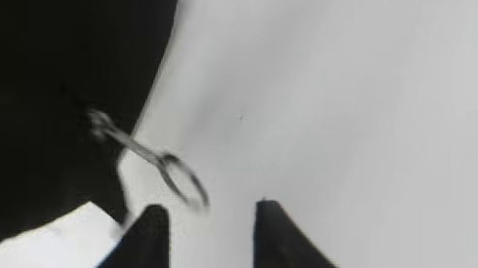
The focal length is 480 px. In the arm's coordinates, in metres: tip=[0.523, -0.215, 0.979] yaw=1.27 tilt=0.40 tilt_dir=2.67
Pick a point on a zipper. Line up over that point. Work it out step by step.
Zipper: pixel (148, 158)
Going straight down, the gripper lands at: (188, 170)
Gap right in the picture ~ -0.025 m
Gap up in the picture ~ 0.009 m
Picture right, in the arm's axes = (cos(yaw), sin(yaw)) = (cos(1.27), sin(1.27)) = (0.296, 0.955)
Picture up, in the arm's axes = (-sin(yaw), cos(yaw)) = (-0.955, 0.296)
Move = gap right * picture right + gap up * picture up = -0.025 * (0.296, 0.955) + 0.009 * (-0.955, 0.296) = (-0.016, -0.021) m
Target = tip + move = (0.523, -0.215) + (-0.016, -0.021) = (0.507, -0.236) m
Distance to move = sqrt((-0.016)**2 + (-0.021)**2) = 0.026 m
Already lined up (within 0.02 m)? 0.026 >= 0.02, so no
